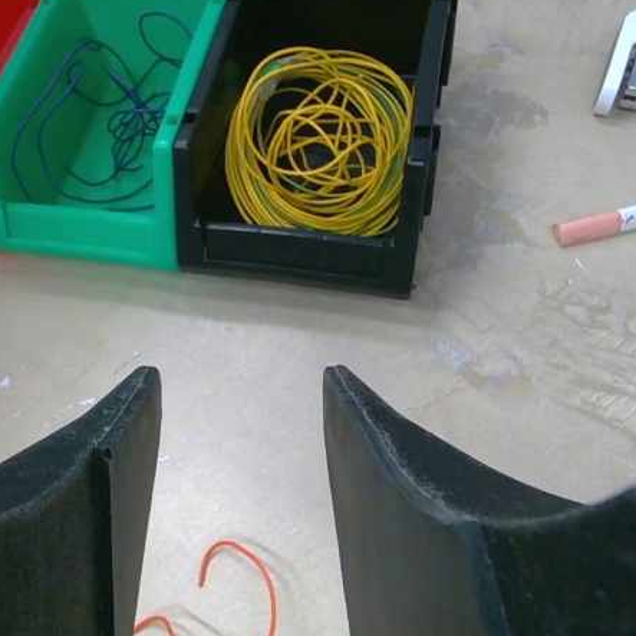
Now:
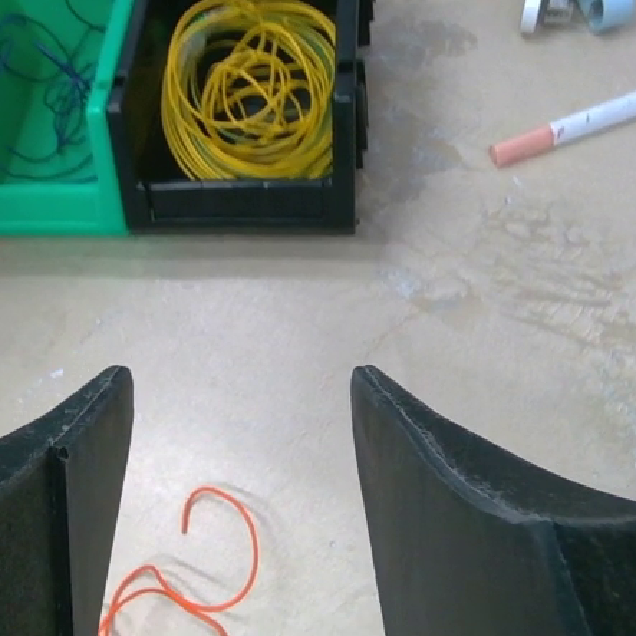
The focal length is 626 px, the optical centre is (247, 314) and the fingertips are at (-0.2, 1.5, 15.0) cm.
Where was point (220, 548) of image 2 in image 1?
[236, 608]
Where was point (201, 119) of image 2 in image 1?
[265, 164]
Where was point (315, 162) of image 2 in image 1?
[373, 220]
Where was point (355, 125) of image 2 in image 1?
[425, 190]
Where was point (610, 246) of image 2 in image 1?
out of view
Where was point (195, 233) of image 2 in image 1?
[246, 277]
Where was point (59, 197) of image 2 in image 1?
[113, 224]
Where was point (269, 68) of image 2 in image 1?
[337, 120]
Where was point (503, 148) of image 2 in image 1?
[568, 228]
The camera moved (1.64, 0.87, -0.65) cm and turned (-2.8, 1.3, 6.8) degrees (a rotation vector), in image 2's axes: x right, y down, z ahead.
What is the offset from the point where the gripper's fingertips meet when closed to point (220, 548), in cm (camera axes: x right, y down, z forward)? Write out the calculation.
In image 1: (236, 608)
Lens distortion: small
With the camera's turn undone = (236, 608) rotated by (2.8, -1.3, -6.8) degrees = (255, 572)
Parallax in x = 255 - 220 = 35 px
Pixels from centre = 255 - 247 = 8 px
Depth = (focal length * move right - pixels from centre * move ahead) / parallax = (626 * 1.64 - 8 * (-0.65)) / 35 = (1026.64 - (-5.2)) / 35 = 1031.84 / 35 = 29.5 cm
Right of the camera = (x - centre x) * depth / focal length = (220 - 247) * 29.5 / 626 = -1.3 cm
Down from the camera = (y - centre y) * depth / focal length = (548 - 314) * 29.5 / 626 = 11.0 cm
Offset = (right, down, depth) - fingertips = (-1.3, 11.0, 29.5) - (-0.2, 1.5, 15.0) = (-1.1, 9.5, 14.5) cm
Between the fingers? no
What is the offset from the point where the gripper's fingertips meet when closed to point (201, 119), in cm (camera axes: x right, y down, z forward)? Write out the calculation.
In image 1: (265, 164)
Lens distortion: small
With the camera's turn undone = (265, 164) rotated by (2.8, -1.3, -6.8) degrees = (231, 131)
Parallax in x = 231 - 201 = 30 px
Pixels from centre = 231 - 247 = -16 px
Depth = (focal length * move right - pixels from centre * move ahead) / parallax = (626 * 1.64 - (-16) * (-0.65)) / 30 = (1026.64 - 10.4) / 30 = 1016.24 / 30 = 33.9 cm
Right of the camera = (x - centre x) * depth / focal length = (201 - 247) * 33.9 / 626 = -2.5 cm
Down from the camera = (y - centre y) * depth / focal length = (119 - 314) * 33.9 / 626 = -10.6 cm
Offset = (right, down, depth) - fingertips = (-2.5, -10.6, 33.9) - (-0.2, 1.5, 15.0) = (-2.3, -12.1, 18.9) cm
Between the fingers? no
